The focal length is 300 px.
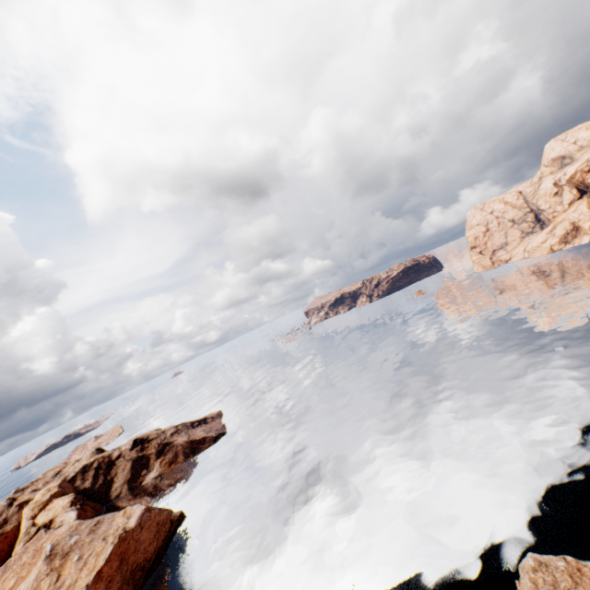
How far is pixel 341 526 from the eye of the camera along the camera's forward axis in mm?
32938

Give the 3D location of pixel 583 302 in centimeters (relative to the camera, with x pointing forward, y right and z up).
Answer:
(5888, 5750, -156)

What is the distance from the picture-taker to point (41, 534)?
45719mm

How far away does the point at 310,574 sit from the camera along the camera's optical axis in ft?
95.6

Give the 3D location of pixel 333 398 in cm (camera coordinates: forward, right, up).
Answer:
(6819, 884, -2397)

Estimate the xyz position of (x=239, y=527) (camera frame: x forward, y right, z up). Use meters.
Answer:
(40.22, -7.60, -31.74)

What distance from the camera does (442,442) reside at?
127 ft

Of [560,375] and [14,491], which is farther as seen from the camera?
[14,491]

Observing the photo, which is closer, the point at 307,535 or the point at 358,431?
the point at 307,535

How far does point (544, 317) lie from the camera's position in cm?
6022

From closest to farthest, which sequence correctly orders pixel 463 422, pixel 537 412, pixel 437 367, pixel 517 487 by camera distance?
pixel 517 487, pixel 537 412, pixel 463 422, pixel 437 367

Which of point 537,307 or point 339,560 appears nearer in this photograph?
point 339,560

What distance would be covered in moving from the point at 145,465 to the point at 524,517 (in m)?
75.4

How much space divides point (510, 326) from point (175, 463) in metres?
82.5

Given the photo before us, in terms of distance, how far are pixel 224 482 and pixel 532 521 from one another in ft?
151

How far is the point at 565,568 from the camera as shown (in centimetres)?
1969

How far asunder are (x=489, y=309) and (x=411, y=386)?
39783mm

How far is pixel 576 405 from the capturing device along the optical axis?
3469cm

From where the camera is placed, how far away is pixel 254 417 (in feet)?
261

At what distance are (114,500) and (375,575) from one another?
2670 inches

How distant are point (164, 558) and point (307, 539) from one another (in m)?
22.8

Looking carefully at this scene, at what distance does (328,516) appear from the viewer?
3516cm

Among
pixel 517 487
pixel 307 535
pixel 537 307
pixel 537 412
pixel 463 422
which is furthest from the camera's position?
pixel 537 307
